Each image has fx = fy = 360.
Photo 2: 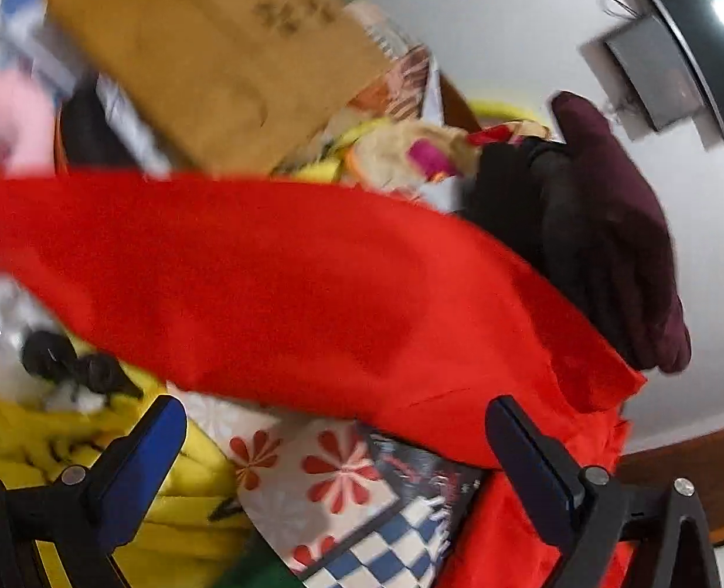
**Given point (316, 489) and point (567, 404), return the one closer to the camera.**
That would be point (316, 489).

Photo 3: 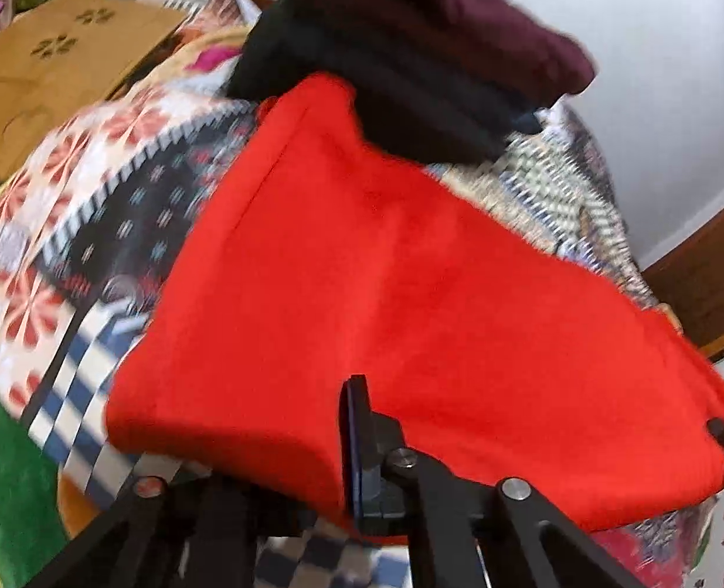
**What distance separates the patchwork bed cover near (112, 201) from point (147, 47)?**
Estimated: 17.9 in.

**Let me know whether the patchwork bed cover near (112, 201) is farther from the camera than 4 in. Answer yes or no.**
Yes.

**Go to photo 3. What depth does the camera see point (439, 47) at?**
Somewhere near 8.1 in.

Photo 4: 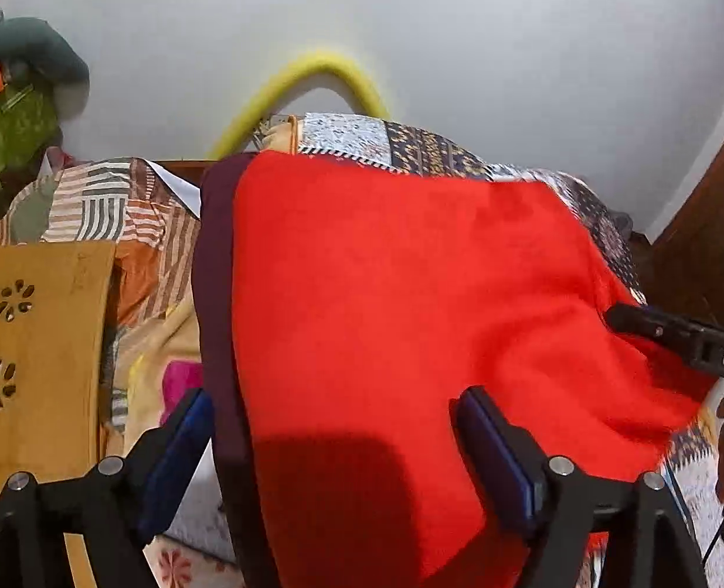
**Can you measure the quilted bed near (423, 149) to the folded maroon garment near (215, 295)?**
Close to 17.6 in.

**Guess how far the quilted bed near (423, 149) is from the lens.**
Somewhere near 20.1 in.

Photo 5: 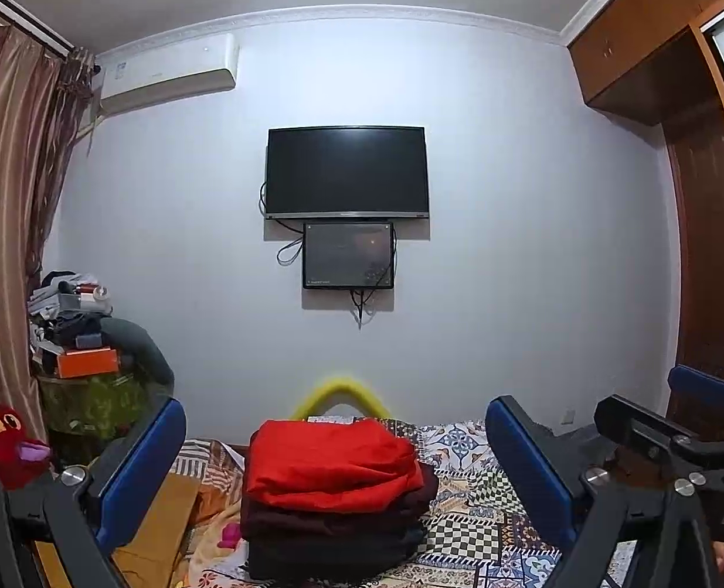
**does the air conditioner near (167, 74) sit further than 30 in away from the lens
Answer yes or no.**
Yes.

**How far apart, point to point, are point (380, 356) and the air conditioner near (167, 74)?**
Best guess: 71.0 in.

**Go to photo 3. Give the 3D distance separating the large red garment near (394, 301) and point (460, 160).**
Somewhere around 8.3 in.

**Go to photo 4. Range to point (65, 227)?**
It's 19.7 in away.

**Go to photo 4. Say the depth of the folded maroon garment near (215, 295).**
It's roughly 6.2 in from the lens.

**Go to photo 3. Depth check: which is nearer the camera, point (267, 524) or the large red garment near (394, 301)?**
Point (267, 524) is the nearer one.

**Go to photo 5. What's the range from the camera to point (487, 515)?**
I'd say 21.4 in.

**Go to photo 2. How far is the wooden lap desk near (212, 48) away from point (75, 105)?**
That's roughly 6.2 in.

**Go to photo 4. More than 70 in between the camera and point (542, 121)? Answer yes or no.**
No.

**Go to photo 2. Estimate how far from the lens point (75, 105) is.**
I'd estimate 8.6 in.

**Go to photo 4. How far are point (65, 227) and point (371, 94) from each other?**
Somewhere around 38.5 in.

